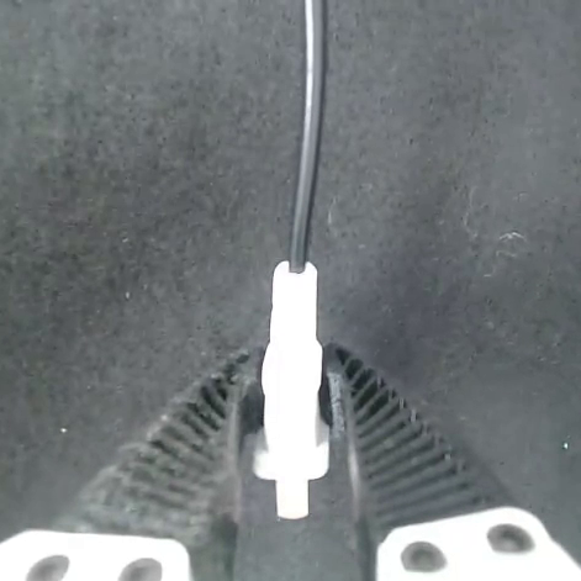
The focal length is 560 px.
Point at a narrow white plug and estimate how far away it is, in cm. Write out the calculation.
Position in the image: (290, 457)
Endpoints: (286, 517), (308, 262)
Apparent size = sqrt((308 - 286)^2 + (517 - 262)^2) = 256 px
Real size: about 5.6 cm
Depth = focal length * real size / apparent size = 560 * 5.6 / 256 = 12.2 cm
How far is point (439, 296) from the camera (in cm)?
15.0
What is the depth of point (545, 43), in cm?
14.2
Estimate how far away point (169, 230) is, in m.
0.15
